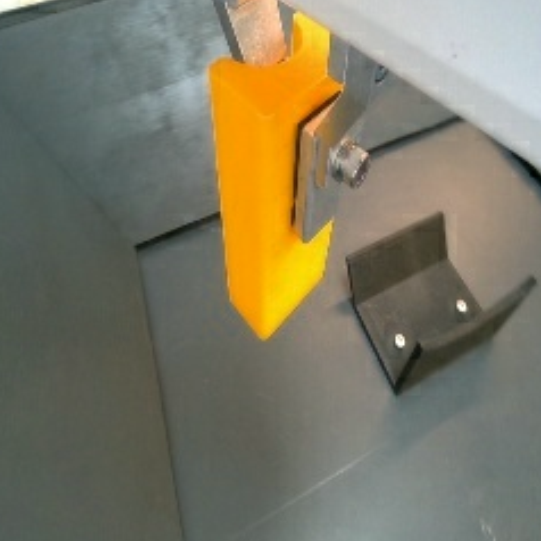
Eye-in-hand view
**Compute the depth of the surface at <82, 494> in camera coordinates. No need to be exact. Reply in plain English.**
It's 24cm away.

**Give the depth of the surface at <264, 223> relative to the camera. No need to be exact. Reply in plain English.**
Roughly 14cm from the viewpoint.

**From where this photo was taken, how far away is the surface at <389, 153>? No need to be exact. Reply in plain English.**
Roughly 48cm from the viewpoint.

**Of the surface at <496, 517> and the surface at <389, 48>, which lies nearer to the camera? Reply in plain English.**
The surface at <389, 48>.

